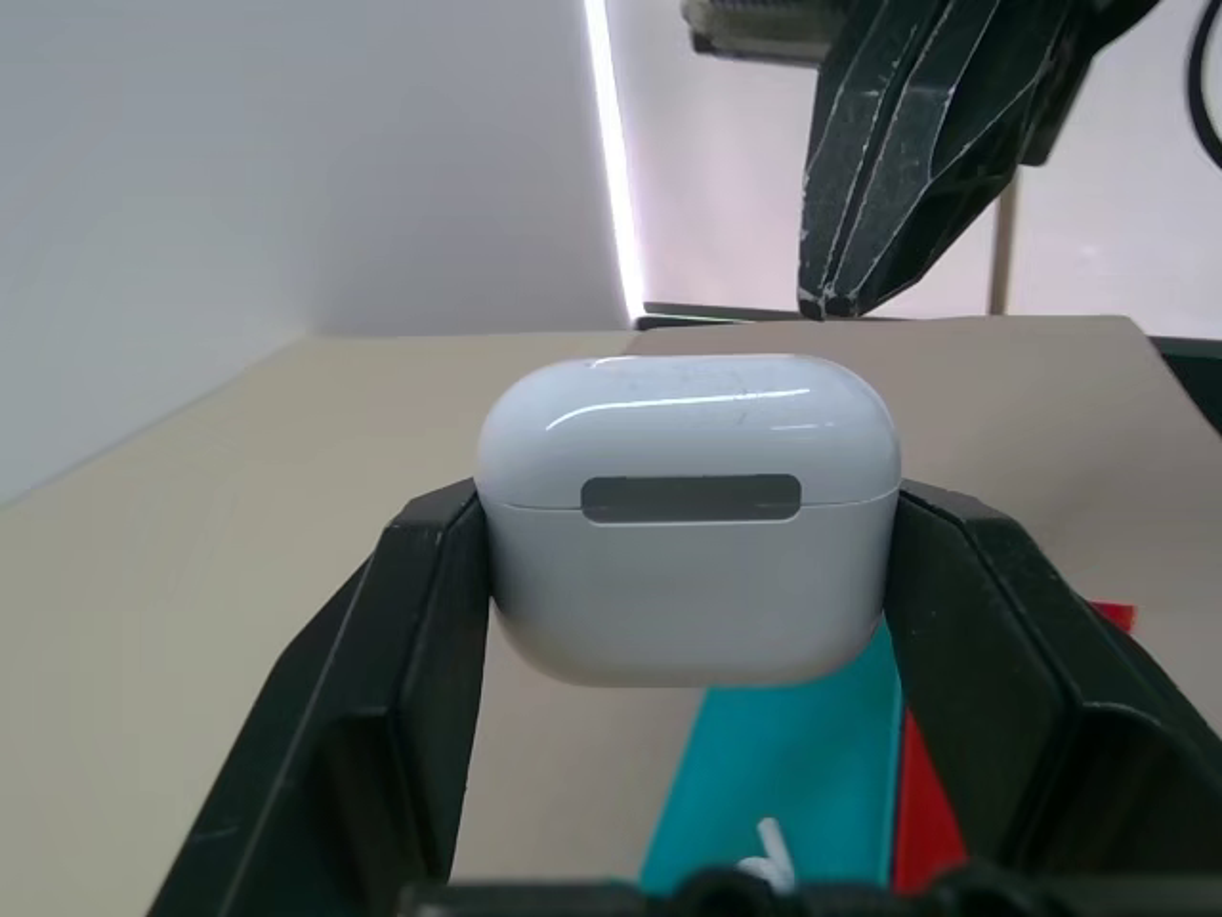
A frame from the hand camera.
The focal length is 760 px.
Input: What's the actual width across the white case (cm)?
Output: 4.5
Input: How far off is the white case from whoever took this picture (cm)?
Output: 8.6
